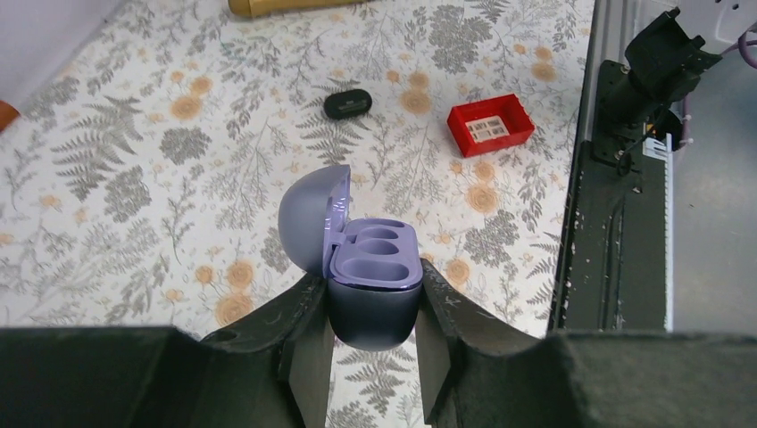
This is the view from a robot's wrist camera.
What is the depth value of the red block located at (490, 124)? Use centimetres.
That's 54.6 centimetres.
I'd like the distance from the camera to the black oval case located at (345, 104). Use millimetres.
Somewhere near 510 millimetres.
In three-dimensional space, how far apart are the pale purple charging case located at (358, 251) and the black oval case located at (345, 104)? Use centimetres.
I get 42.7 centimetres.
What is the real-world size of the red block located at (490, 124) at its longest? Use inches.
Around 4.3 inches long.
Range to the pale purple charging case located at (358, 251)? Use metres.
The pale purple charging case located at (358, 251) sits about 0.117 metres away.
